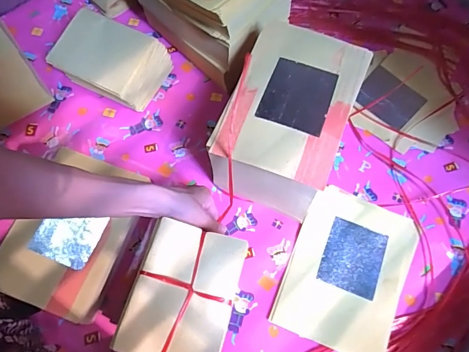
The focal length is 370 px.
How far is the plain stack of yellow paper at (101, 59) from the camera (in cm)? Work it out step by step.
Opposite edges: (60, 34), (163, 82)
Physical span: about 20.0 cm
Apparent span = sqrt((163 - 60)^2 + (82 - 34)^2) = 114 px
Depth = focal length * physical span / apparent span = 370 * 20.0 / 114 = 64.9 cm
